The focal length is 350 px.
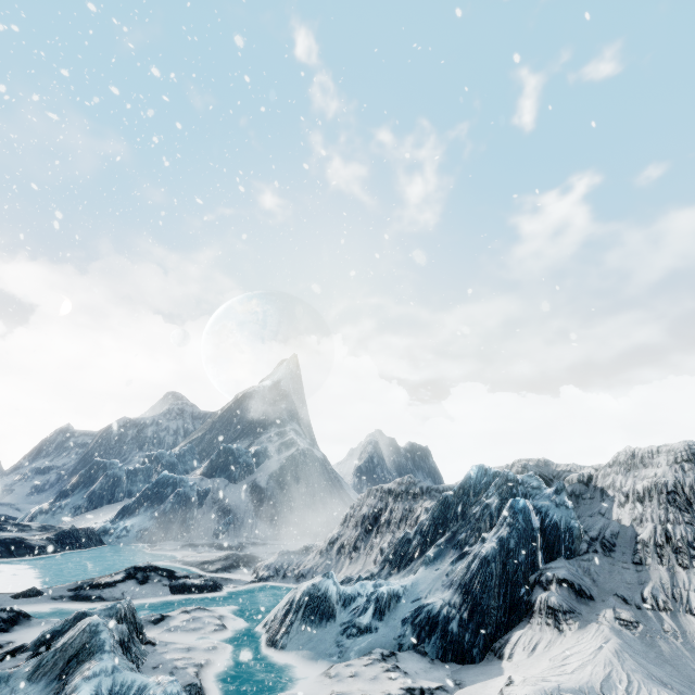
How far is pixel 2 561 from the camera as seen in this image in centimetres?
1816

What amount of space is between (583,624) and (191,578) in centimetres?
1430

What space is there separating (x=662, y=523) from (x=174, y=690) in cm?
1172

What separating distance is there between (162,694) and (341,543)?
46.9ft

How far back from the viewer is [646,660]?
659 cm

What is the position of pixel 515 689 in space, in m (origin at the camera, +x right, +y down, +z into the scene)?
(2.90, 5.91, 6.01)

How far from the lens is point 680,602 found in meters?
7.80

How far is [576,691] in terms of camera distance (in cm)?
579

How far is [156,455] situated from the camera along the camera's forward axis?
5031cm

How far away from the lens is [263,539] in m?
33.4

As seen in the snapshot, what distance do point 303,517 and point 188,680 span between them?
3306cm

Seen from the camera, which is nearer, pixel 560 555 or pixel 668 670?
pixel 668 670

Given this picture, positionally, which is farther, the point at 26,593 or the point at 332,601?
the point at 26,593

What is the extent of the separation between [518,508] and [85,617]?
38.0ft

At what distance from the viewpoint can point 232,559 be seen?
64.0ft

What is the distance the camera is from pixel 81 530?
83.1 feet

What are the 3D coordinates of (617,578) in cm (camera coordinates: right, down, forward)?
(687, 587, 884)

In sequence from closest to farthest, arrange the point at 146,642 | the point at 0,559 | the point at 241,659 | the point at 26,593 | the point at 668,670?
the point at 668,670 < the point at 146,642 < the point at 241,659 < the point at 26,593 < the point at 0,559

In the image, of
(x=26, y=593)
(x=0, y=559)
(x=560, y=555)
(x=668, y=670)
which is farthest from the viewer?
(x=0, y=559)

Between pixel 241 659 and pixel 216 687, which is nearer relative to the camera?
pixel 216 687

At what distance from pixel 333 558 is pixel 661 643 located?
1340 cm

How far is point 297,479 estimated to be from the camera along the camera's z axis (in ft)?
135

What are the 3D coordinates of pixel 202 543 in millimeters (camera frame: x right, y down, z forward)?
(-11329, 15318, 27156)
